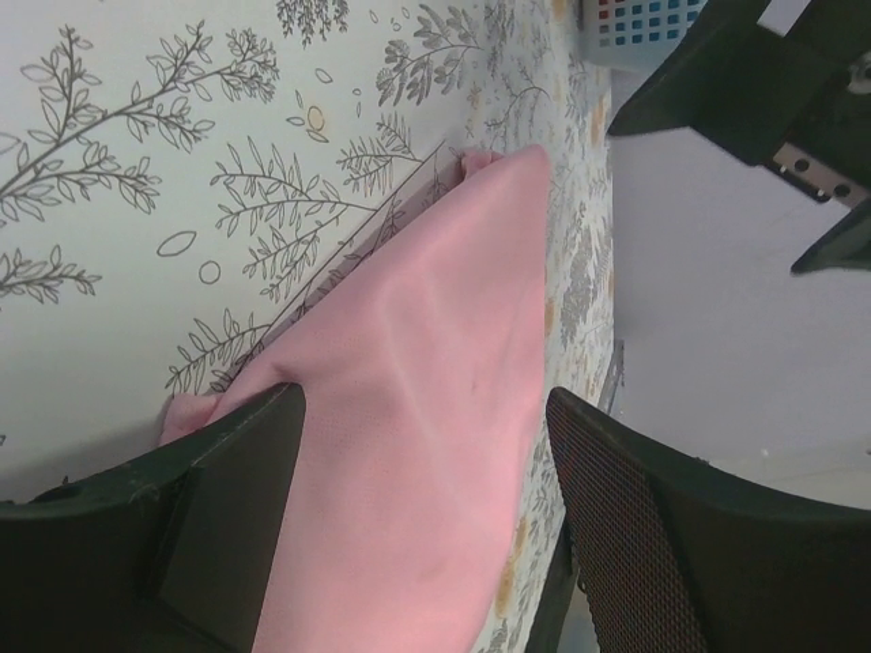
| side shift to align with the pink cloth at (415, 361) | 2mm left |
| the pink cloth at (415, 361) approach-axis distance ahead of gripper | 33mm |
